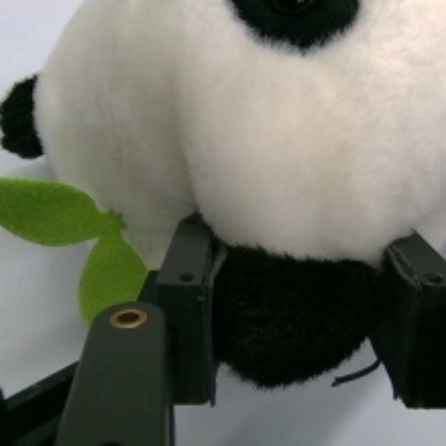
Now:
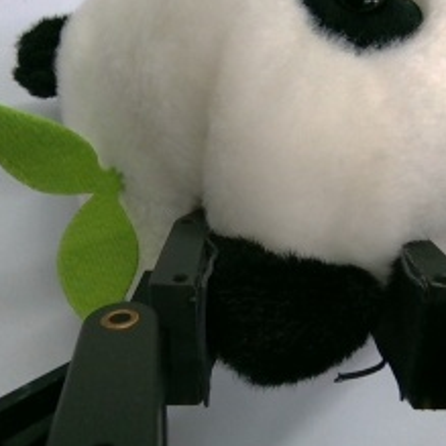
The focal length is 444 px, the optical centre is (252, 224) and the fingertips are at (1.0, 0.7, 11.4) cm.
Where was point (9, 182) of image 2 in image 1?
[20, 244]
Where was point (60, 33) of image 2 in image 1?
[32, 96]
